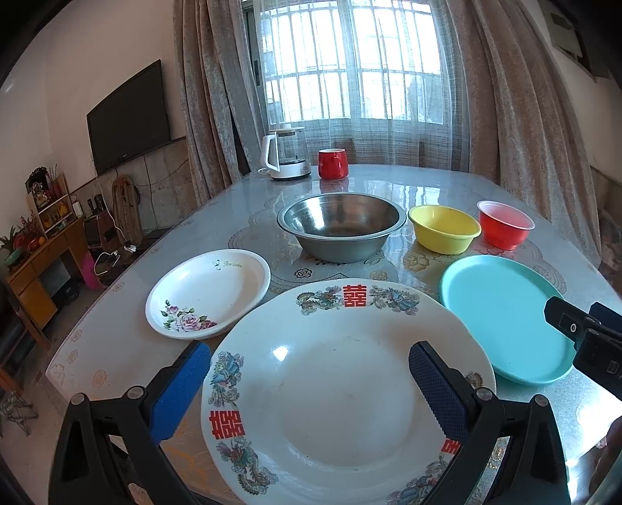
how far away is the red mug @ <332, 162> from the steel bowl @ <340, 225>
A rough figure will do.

347 millimeters.

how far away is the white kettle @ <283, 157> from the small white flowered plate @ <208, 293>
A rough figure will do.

559 millimeters.

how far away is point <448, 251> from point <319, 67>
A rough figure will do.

1270 millimeters.

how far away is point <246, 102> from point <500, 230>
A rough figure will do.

1144 millimeters.

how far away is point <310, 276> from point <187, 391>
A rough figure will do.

223 millimeters.

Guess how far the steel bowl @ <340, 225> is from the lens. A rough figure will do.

371 millimeters.

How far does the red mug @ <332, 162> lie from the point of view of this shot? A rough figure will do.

626 millimeters.

